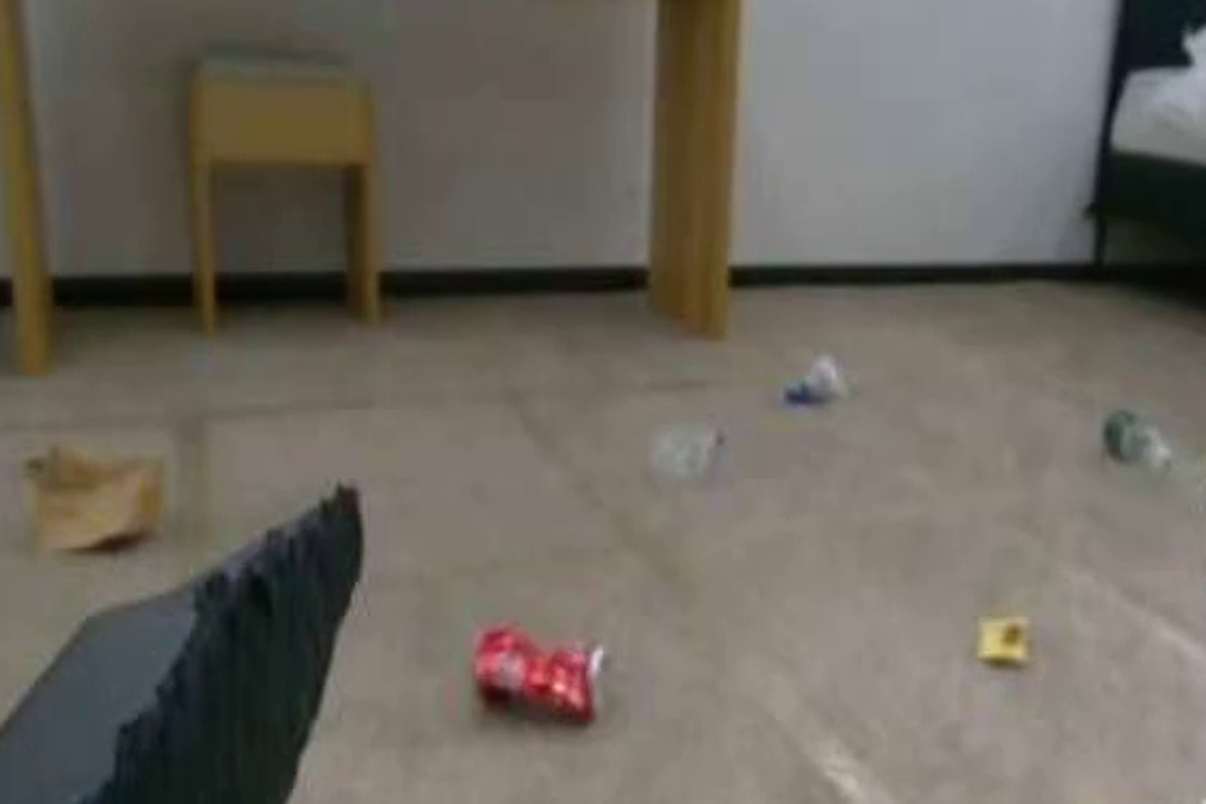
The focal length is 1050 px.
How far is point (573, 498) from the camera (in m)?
1.542
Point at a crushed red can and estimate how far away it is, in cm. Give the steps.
Pixel: (530, 677)
Edge pixels: (475, 661), (596, 685)
Apparent size = sqrt((596 - 475)**2 + (685 - 661)**2) = 123 px
Real size ~ 12.2 cm
Depth = focal length * real size / apparent size = 1050 * 12.2 / 123 = 104.1 cm
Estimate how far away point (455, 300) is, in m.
2.488
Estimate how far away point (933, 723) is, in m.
1.107
